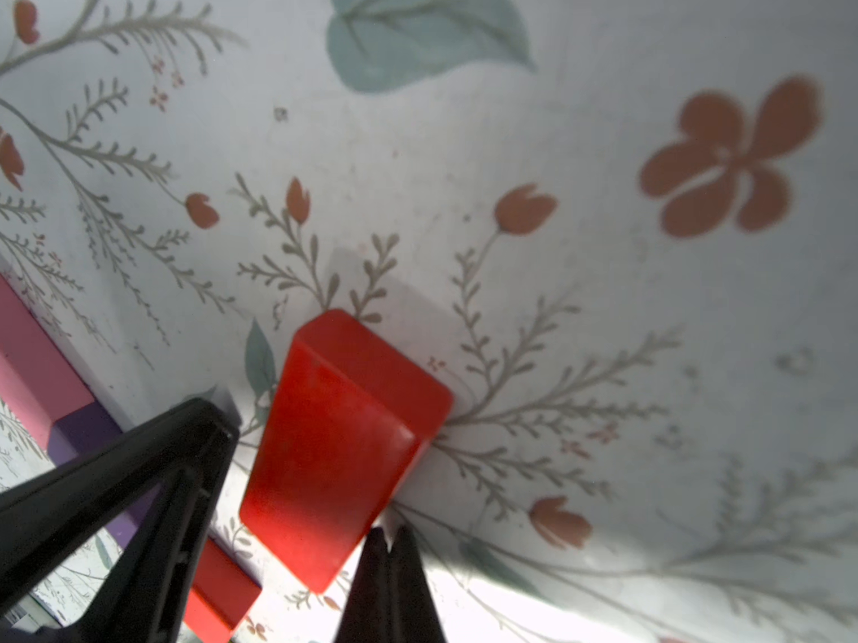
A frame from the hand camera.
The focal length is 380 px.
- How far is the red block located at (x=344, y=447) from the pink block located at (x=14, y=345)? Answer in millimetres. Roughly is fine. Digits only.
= 142
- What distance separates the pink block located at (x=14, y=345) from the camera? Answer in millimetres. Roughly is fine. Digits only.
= 136
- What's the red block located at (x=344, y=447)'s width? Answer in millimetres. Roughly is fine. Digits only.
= 30
